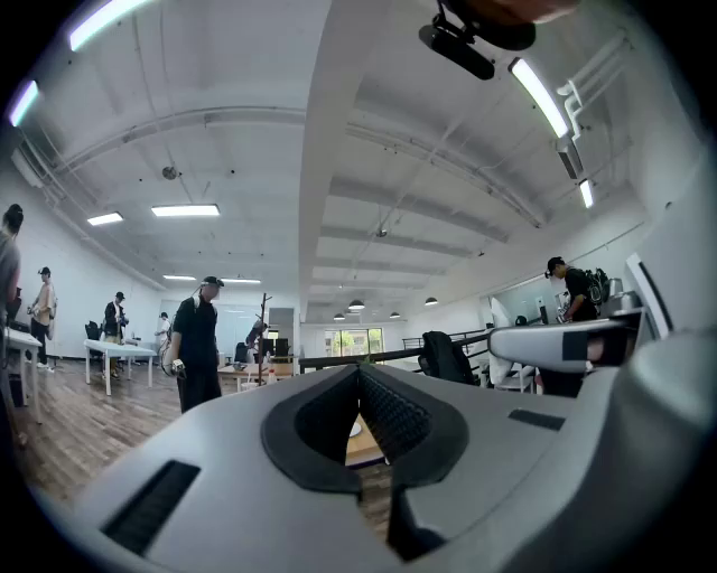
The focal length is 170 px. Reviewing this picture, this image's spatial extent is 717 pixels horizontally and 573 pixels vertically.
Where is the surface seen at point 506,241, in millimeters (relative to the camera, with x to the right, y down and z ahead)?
(4997, -1466, 4534)

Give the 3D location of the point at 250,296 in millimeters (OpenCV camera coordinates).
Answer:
(-4128, 440, 5827)

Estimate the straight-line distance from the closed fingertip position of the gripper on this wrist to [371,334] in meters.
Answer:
7.10

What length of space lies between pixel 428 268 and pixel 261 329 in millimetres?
6552

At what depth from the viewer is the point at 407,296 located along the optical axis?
8154 mm

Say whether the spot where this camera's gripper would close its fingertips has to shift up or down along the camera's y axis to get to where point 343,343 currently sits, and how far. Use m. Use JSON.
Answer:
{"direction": "down", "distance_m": 2.363}

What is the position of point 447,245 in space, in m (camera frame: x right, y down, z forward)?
(3.005, -1.318, 5.256)

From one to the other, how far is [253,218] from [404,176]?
10.901 feet

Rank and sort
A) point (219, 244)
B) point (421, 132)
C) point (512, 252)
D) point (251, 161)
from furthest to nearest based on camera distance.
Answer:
point (512, 252) > point (219, 244) > point (251, 161) > point (421, 132)

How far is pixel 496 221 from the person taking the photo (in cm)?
377.6

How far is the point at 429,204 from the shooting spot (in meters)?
3.33

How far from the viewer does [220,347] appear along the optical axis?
4.83 m

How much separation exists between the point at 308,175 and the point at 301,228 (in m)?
0.59

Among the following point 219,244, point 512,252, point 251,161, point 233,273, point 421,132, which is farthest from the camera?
point 233,273

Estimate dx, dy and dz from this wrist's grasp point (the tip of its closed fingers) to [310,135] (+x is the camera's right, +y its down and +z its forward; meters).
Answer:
(-0.266, -0.862, 0.615)

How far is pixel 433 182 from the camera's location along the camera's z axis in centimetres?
277.6

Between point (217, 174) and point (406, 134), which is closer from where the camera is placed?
point (406, 134)

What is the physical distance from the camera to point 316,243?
5.779 ft

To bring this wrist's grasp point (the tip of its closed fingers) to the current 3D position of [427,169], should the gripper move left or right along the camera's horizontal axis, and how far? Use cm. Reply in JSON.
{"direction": "right", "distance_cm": 118.9}

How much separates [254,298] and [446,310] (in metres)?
7.89

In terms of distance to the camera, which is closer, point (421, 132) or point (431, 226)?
point (421, 132)

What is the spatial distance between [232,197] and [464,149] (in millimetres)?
4138

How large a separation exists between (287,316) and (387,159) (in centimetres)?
596.8

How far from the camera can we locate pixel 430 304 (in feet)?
22.86

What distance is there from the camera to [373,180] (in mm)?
2745

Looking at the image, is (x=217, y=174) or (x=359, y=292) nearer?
(x=217, y=174)

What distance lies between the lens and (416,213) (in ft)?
10.87
